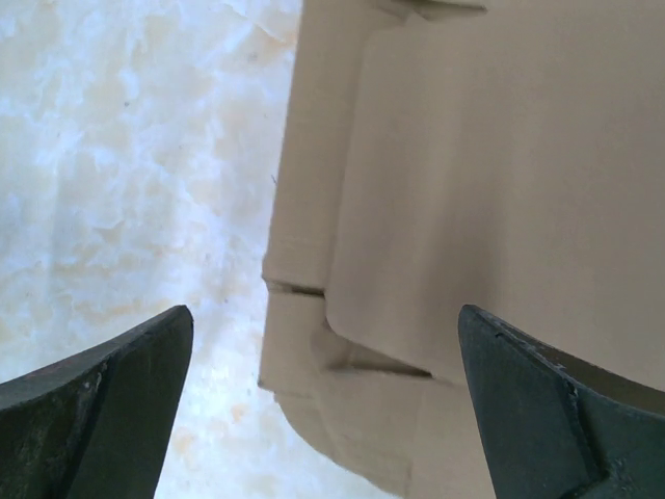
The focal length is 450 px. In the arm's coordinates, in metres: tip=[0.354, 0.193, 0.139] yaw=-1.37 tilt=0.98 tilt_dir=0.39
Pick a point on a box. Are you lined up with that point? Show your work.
Box: pixel (528, 174)
Where the gripper would land if it went straight down: (370, 307)
Gap right in the picture ≈ 0.076 m
Gap up in the picture ≈ 0.063 m
Picture right, in the arm's axes = (cos(yaw), sin(yaw)) = (cos(-1.37), sin(-1.37)) = (0.199, -0.980)
Picture up, in the arm's axes = (-sin(yaw), cos(yaw)) = (0.980, 0.199)
Move = gap right × picture right + gap up × picture up = 0.076 × (0.199, -0.980) + 0.063 × (0.980, 0.199) = (0.077, -0.062) m
Goal = tip + move = (0.354, 0.193) + (0.077, -0.062) = (0.431, 0.131) m
Distance to move = √(0.077² + (-0.062)²) = 0.099 m
Lined up (within 0.02 m)? 0.099 ≥ 0.02, so no
